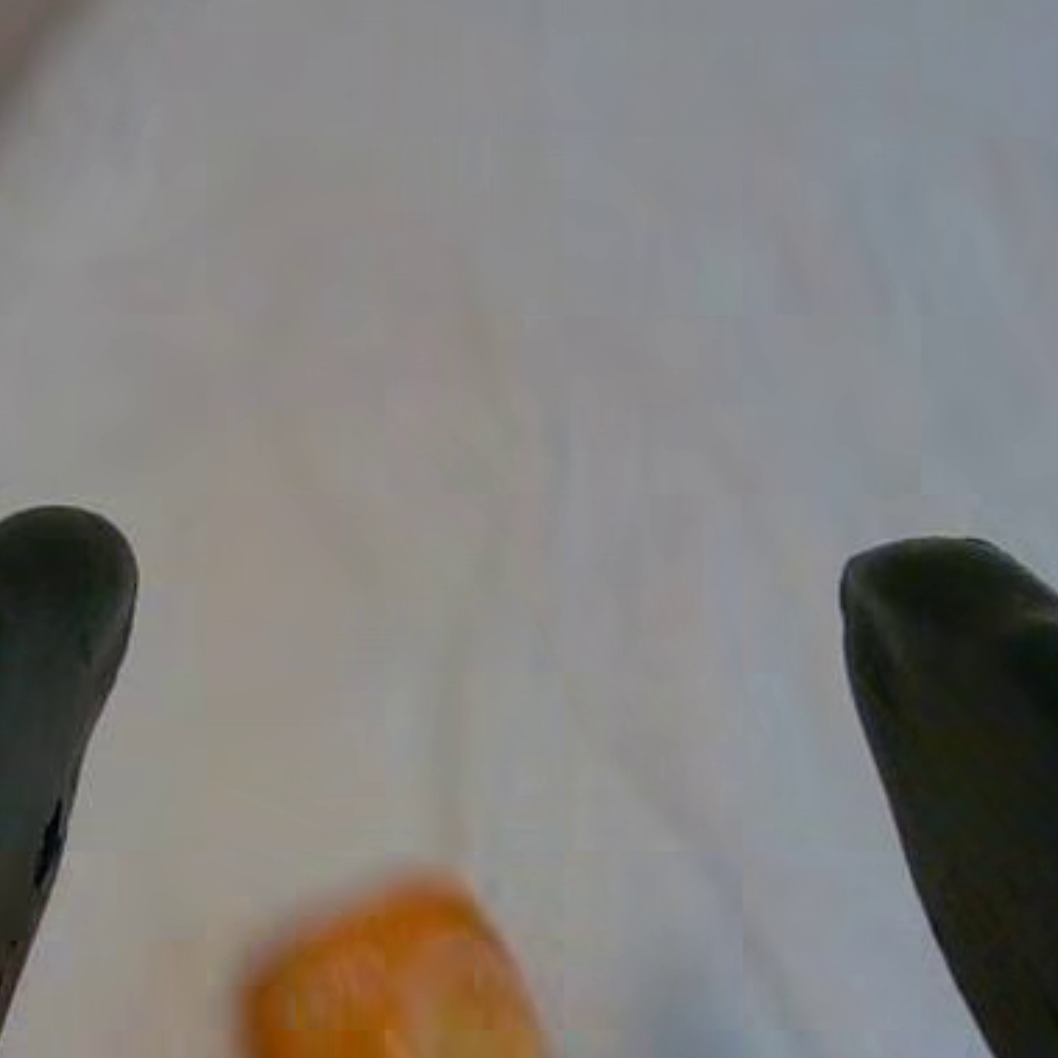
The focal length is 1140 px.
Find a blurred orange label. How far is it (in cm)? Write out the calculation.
Pixel: (392, 1009)
Opposite edges: (241, 999), (529, 999)
Size in pixels = 529 - 241 = 288 px
Actual size: about 6.5 cm
Depth = focal length * actual size / size in pixels = 1140 * 6.5 / 288 = 25.7 cm
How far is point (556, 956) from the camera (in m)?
0.254
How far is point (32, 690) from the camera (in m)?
0.077
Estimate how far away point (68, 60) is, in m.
0.561
